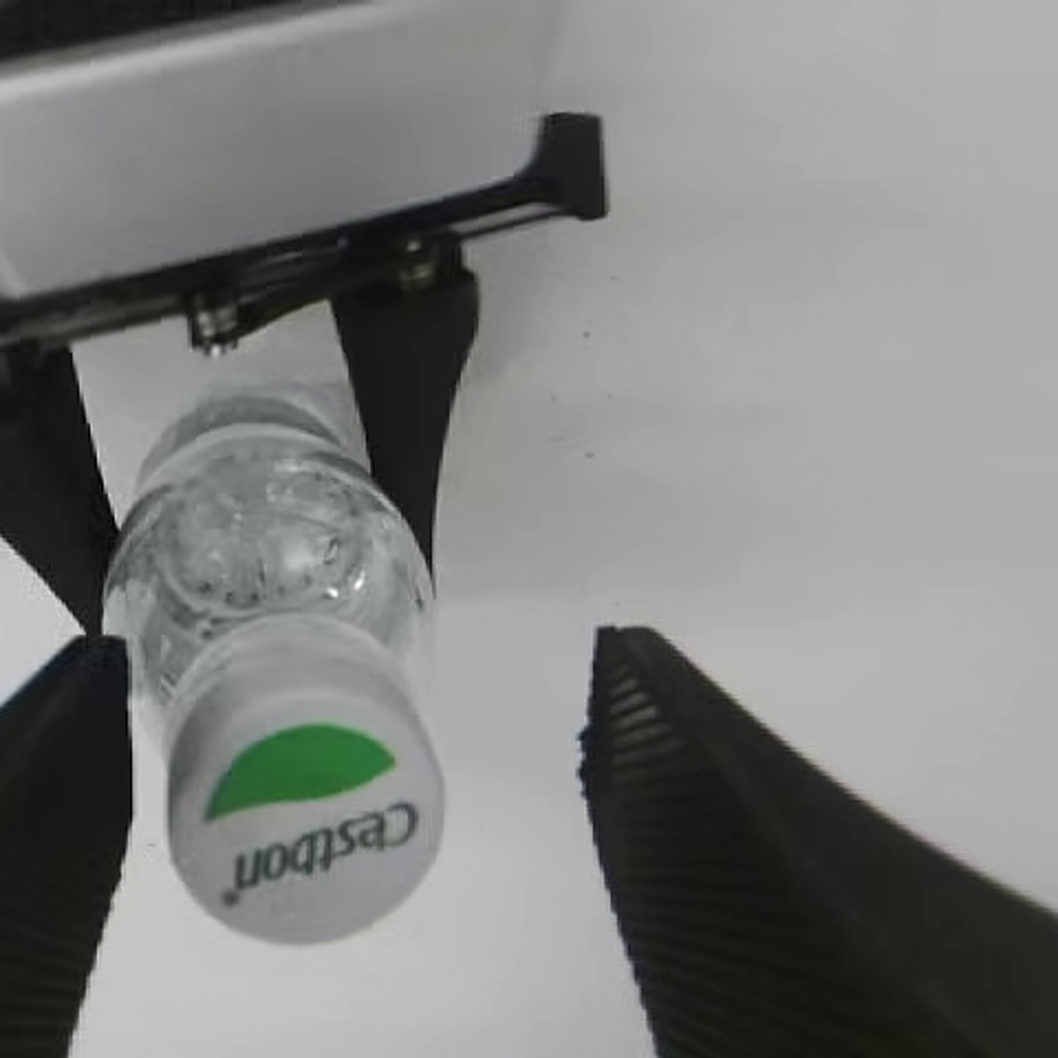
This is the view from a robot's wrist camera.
> Suppose the image is a map with north at the bottom. Is the bottle at column 267, row 596 north of the white cap at column 307, row 792?
no
> If you spun the picture half a turn, which of the bottle at column 267, row 596 or the white cap at column 307, row 792 would sit lower in the frame?
the bottle
